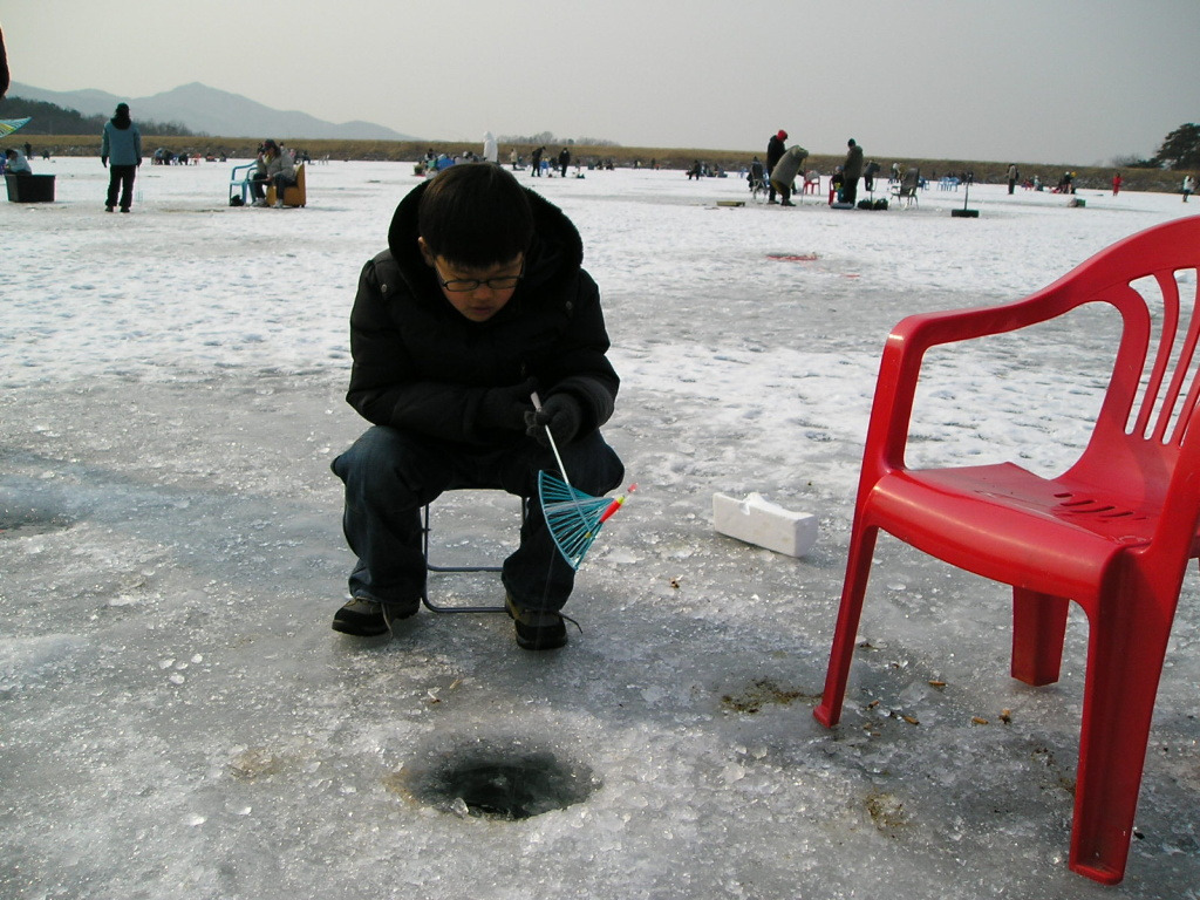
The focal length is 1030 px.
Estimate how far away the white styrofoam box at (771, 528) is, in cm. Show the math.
Endpoints: (711, 504), (815, 541)
Real span ≈ 32.2 cm
Apparent span = √((815 − 711)² + (541 − 504)²) = 110 px
Distance from the camera = focal length × real span / apparent span = 1030 × 32.2 / 110 = 301.5 cm
